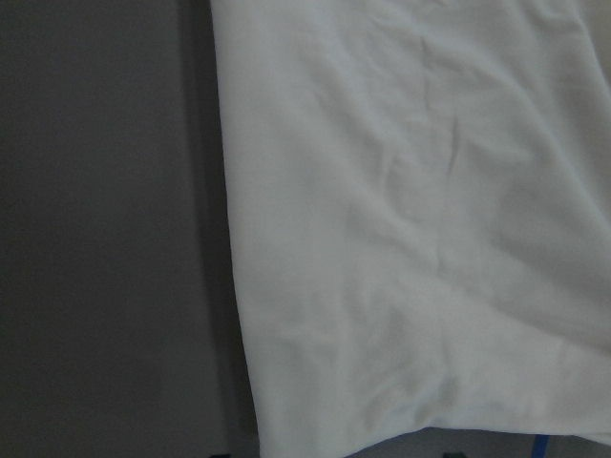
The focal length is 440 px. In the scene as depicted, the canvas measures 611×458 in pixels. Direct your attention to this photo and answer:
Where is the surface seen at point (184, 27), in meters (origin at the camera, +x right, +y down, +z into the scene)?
(-0.046, -0.077, 0.167)

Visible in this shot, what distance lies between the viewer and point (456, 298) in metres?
0.214

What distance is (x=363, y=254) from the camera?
0.636 feet

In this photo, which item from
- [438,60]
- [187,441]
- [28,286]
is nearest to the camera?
[28,286]

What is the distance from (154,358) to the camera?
6.71 inches

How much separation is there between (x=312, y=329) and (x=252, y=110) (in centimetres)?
9.1

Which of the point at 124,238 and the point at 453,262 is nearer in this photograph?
the point at 124,238

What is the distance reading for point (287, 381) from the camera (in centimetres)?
18.3

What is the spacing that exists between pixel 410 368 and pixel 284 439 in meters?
0.063

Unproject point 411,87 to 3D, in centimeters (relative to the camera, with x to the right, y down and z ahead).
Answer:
(4.8, -6.5, 20.0)

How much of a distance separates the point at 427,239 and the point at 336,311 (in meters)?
0.056

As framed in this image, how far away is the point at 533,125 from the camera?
22.1cm

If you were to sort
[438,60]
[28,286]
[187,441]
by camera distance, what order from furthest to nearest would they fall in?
[438,60]
[187,441]
[28,286]

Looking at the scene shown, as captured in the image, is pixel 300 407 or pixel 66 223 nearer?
pixel 66 223

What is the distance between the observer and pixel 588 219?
9.14 inches

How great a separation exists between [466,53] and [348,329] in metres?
0.140

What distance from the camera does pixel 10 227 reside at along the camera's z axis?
15.0 cm

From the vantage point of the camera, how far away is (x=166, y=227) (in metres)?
0.169

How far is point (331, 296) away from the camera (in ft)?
0.618

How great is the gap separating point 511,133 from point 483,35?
4.8 cm

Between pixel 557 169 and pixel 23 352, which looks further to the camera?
pixel 557 169

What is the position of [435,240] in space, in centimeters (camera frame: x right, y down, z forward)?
(6.1, 0.4, 20.8)

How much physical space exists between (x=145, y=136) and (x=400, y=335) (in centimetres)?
13.5
